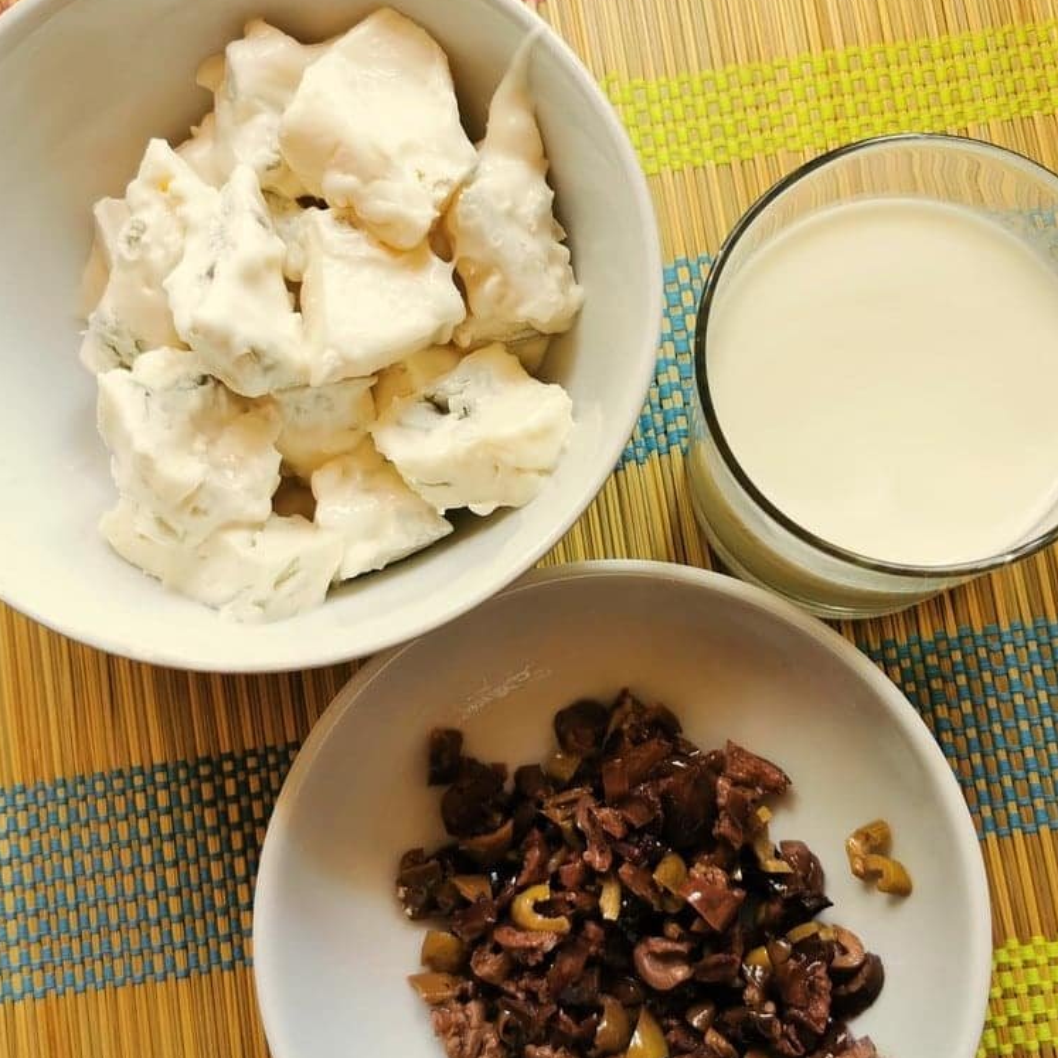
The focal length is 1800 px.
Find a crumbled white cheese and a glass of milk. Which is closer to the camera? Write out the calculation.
Crumbled white cheese: at (336, 350), depth ≈ 28.2 cm
Glass of milk: at (909, 374), depth ≈ 31.2 cm
Depths: 28.2 < 31.2
Closer: crumbled white cheese
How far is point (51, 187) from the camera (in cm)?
30.9
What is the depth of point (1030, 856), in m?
0.354
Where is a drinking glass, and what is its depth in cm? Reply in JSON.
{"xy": [1020, 215], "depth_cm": 31.5}
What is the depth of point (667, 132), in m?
0.363
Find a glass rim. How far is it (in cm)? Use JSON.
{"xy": [878, 561], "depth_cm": 29.2}
